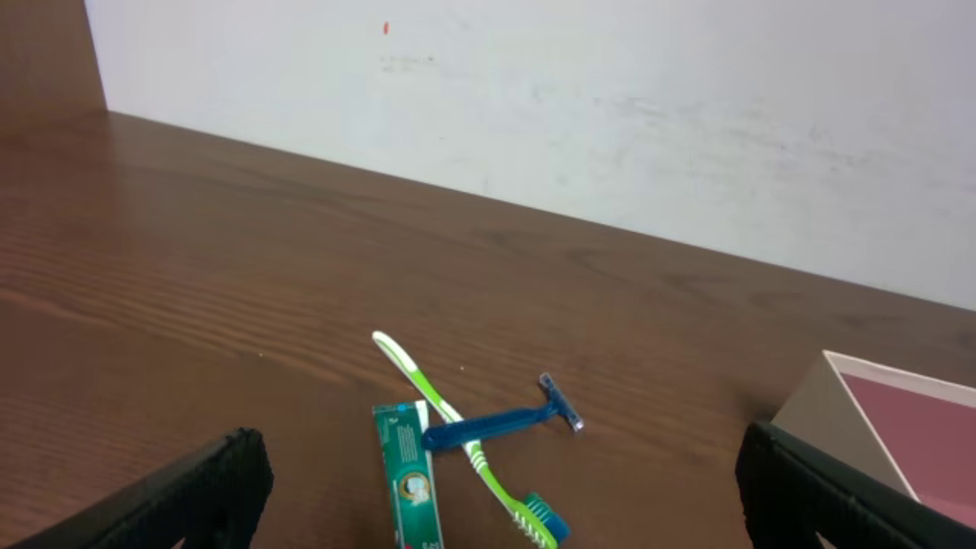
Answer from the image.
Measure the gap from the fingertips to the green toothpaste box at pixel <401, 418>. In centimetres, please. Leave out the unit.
21.1
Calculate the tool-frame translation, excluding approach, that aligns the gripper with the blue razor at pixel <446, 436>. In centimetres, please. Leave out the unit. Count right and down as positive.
[-2.6, 13.5]
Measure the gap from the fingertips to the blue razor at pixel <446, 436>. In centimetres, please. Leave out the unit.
19.9
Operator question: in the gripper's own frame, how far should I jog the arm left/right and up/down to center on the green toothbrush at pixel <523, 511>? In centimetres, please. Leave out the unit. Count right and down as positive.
[1.7, 15.3]
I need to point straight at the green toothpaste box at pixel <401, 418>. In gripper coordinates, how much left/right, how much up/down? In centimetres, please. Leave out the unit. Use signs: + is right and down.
[-5.3, 13.3]
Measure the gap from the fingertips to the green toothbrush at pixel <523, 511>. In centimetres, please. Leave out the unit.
18.8
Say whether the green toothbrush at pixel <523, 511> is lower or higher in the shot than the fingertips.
lower
